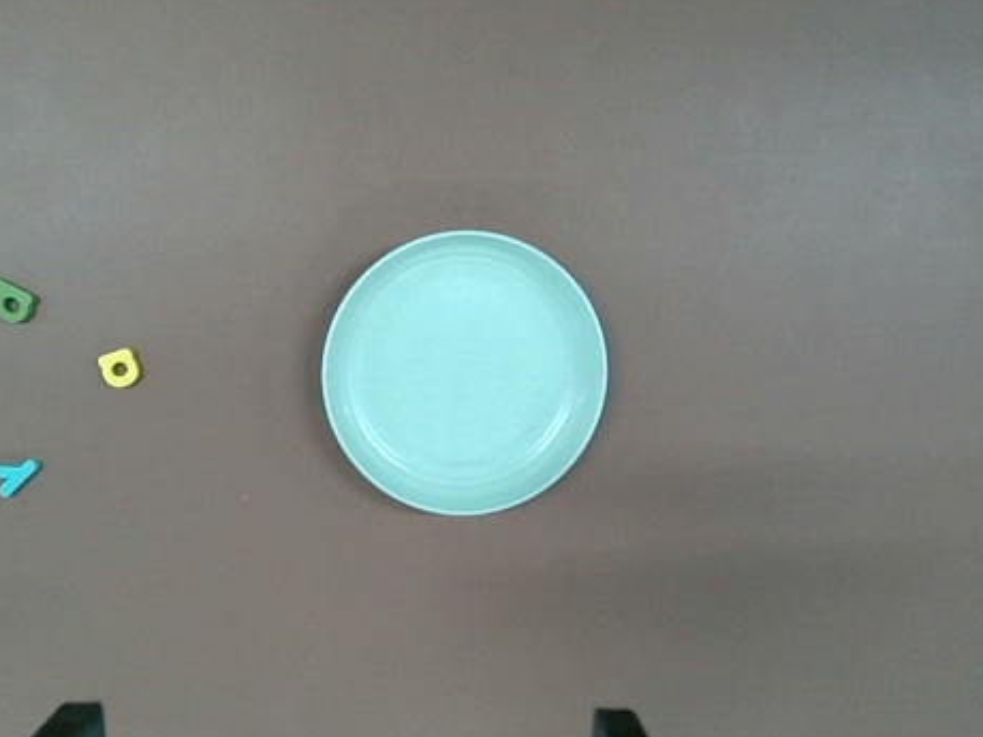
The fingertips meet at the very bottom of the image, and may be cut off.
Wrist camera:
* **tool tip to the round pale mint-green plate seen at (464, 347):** 443 mm
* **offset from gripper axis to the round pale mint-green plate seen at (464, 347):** 53 mm right and 66 mm up
